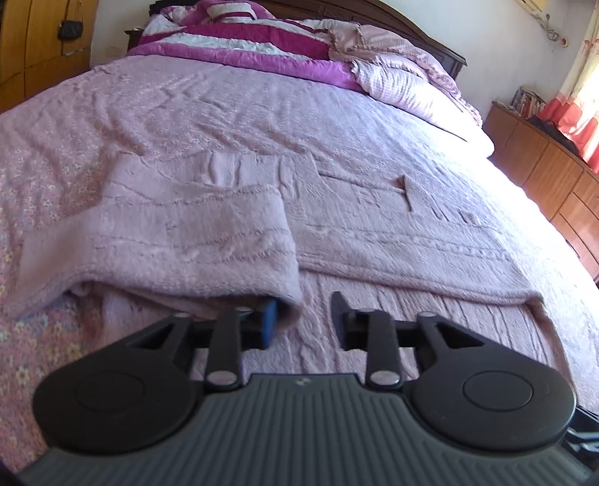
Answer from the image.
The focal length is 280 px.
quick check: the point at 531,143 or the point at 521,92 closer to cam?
The point at 531,143.
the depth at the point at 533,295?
Approx. 26cm.
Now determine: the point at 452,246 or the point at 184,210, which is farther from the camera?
The point at 452,246.
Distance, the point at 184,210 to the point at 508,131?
Approx. 251cm.
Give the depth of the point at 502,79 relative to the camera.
Approx. 177cm.
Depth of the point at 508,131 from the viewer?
Approx. 175cm.
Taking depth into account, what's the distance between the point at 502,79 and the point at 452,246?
Approx. 259cm.
